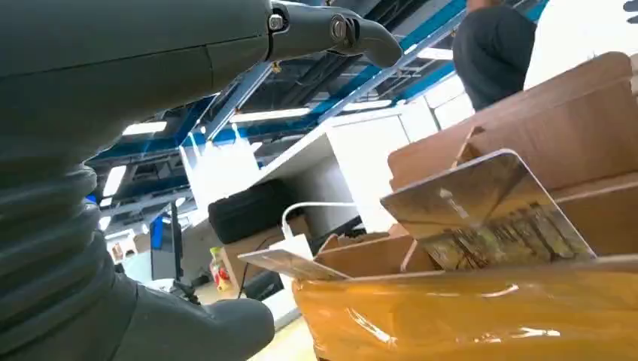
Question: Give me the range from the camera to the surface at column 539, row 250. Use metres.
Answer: 0.102 metres

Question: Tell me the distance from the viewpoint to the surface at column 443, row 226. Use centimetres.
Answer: 11.5 centimetres

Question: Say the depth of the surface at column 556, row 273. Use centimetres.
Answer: 10.2 centimetres

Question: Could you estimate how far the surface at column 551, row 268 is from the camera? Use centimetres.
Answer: 10.3 centimetres

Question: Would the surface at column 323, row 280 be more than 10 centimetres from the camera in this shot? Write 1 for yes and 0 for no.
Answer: 1

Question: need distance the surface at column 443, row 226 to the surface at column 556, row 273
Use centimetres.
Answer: 3.7 centimetres

